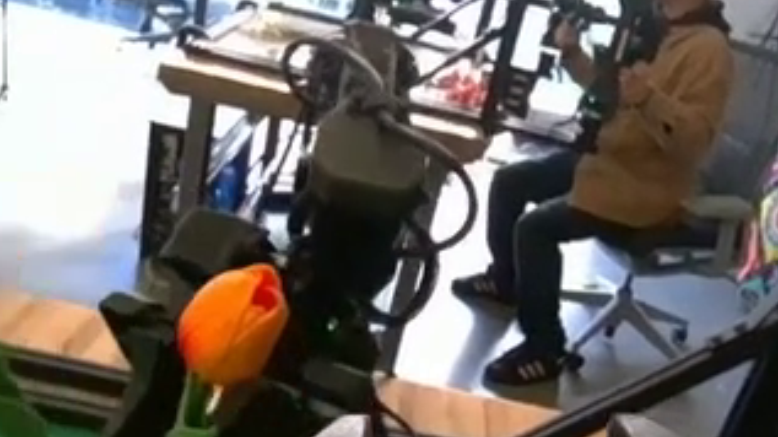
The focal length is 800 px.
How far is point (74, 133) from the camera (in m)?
3.58
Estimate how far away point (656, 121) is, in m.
2.13
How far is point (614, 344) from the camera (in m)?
2.96
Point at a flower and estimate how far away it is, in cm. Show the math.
Location: (239, 310)
Edge pixels: (180, 340), (285, 314)
Apparent size = sqrt((285 - 180)^2 + (340 - 314)^2) = 108 px
Physical size ≈ 3.7 cm
Depth = focal length * physical size / apparent size = 800 * 3.7 / 108 = 27.4 cm
